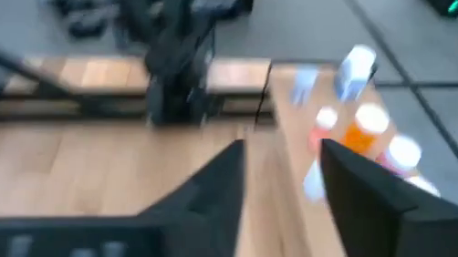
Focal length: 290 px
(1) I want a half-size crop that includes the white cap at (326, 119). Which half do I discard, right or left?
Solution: Left
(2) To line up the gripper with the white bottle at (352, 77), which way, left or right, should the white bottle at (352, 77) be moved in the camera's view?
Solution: Left
